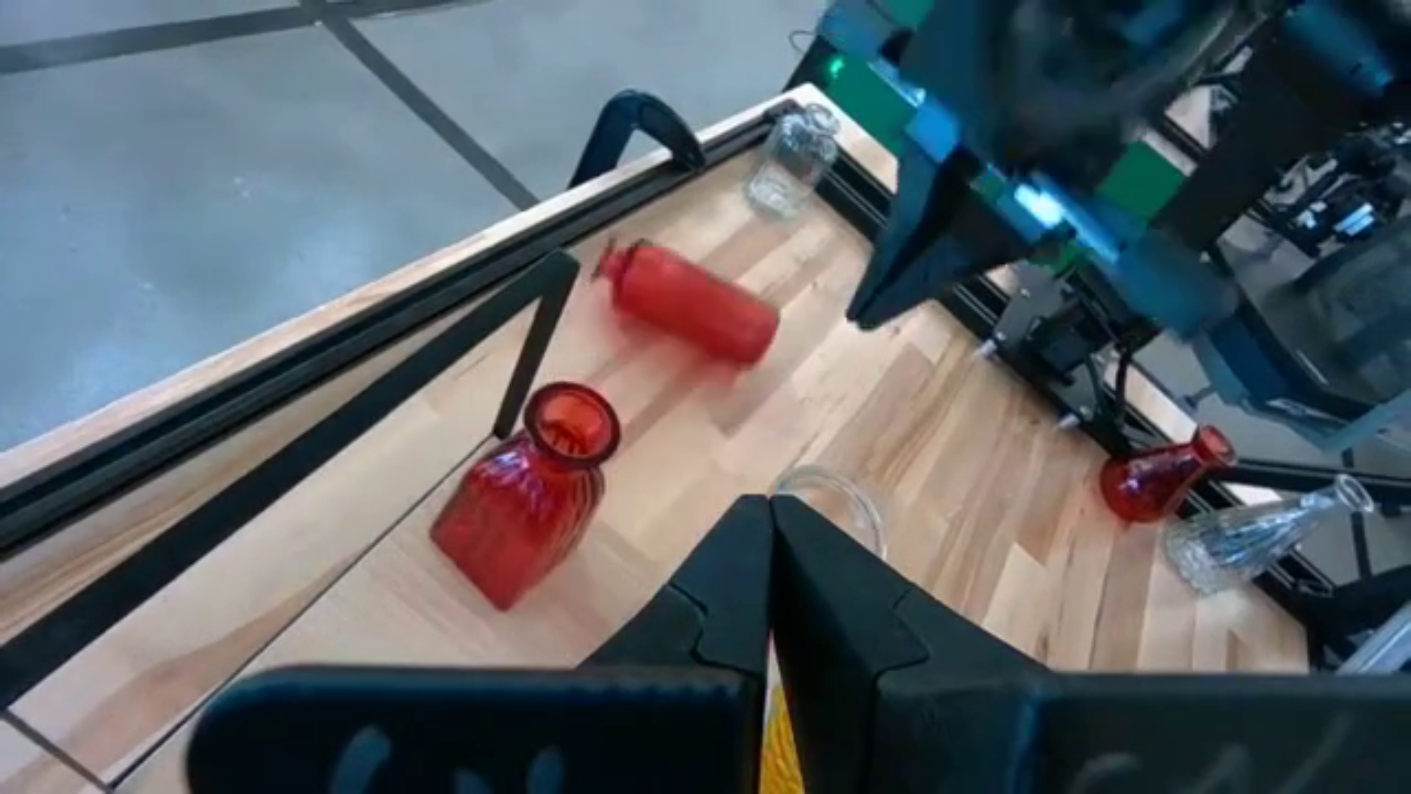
From the look of it, the red vase @ column 508, row 530 is 297 mm from the camera.
The true width of the red vase @ column 508, row 530 is 52 mm.
